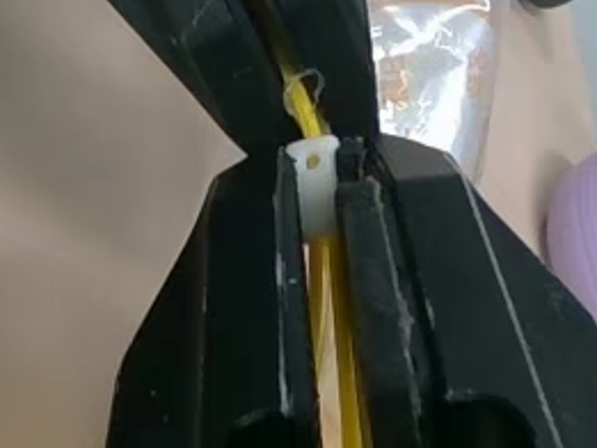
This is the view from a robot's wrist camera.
is the camera less than 0.18 meters away from the surface at column 142, row 334
A) Yes
B) No
Answer: A
Report the depth value at the surface at column 264, row 92.
A) 0.11 meters
B) 0.17 meters
C) 0.46 meters
D) 0.28 meters
Answer: A
Let me know the depth of the surface at column 543, row 346.
A) 0.04 meters
B) 0.07 meters
Answer: B
